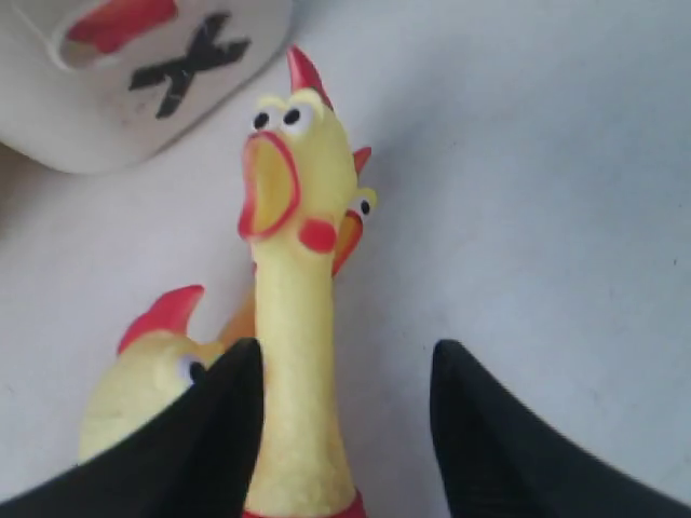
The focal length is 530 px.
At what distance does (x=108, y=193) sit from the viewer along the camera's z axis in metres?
0.259

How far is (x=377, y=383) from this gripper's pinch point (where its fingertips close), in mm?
131

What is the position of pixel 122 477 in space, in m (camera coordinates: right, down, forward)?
(-0.027, 0.030, 0.066)

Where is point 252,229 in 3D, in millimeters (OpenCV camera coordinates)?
(-28, -2, 162)

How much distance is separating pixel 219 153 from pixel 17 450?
6.24 inches

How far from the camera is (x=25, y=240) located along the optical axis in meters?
0.252

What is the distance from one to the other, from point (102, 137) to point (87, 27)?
0.219ft

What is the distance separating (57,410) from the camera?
0.768ft

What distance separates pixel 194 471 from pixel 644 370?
24.5cm

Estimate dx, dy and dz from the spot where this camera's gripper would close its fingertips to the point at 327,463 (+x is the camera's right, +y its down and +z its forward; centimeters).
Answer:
(-0.7, 4.0, 4.8)

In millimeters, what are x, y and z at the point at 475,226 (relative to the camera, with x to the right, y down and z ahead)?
(65, -4, 265)

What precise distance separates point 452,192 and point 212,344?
0.148 meters

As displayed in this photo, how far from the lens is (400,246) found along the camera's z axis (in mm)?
260

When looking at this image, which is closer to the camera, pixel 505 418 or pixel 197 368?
pixel 505 418

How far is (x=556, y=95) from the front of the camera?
0.285 metres

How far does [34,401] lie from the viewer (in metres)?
0.235

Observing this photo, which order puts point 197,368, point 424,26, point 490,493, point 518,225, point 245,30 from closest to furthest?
1. point 490,493
2. point 197,368
3. point 245,30
4. point 518,225
5. point 424,26

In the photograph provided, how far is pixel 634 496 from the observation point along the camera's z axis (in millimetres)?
63

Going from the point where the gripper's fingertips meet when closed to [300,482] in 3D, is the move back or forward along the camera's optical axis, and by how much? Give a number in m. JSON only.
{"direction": "forward", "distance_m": 0.042}

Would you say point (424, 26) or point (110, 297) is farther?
point (424, 26)

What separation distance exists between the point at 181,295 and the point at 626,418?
206 millimetres

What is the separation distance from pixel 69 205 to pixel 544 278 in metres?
0.232

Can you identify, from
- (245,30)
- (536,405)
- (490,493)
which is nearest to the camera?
(490,493)

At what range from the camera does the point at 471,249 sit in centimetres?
26.2

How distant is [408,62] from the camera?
28.6 centimetres

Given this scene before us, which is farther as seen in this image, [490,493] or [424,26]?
[424,26]

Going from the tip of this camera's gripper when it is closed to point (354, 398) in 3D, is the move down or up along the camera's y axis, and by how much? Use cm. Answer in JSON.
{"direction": "down", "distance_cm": 4.3}
